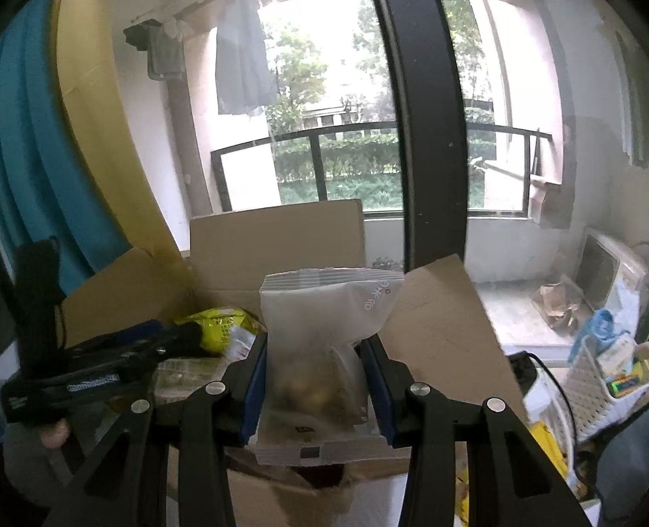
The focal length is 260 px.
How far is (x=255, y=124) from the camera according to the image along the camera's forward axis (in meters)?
1.563

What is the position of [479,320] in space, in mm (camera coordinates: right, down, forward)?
(117, 42, 170)

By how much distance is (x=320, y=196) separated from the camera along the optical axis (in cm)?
173.9

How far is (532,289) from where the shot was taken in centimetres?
148.8

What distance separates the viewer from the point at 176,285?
355mm

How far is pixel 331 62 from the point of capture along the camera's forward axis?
1.269m

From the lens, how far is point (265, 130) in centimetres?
157.7

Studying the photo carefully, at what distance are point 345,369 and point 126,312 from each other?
1.039 feet

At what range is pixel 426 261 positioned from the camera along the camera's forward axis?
0.952 ft

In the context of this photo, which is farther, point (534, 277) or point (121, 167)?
point (534, 277)

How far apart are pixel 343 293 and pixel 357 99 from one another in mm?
1669

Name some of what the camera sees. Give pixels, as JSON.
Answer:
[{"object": "dark-framed window", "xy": [430, 132]}]

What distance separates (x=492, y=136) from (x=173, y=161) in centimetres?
219.2

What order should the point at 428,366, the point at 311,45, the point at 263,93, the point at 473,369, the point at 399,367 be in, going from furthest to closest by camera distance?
the point at 311,45 > the point at 263,93 > the point at 428,366 > the point at 473,369 > the point at 399,367

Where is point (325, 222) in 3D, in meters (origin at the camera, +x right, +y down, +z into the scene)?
(0.001, -0.051, 0.323)

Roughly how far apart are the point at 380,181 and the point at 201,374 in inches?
63.56

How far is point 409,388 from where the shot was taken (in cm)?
7.2

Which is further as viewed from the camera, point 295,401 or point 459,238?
point 459,238
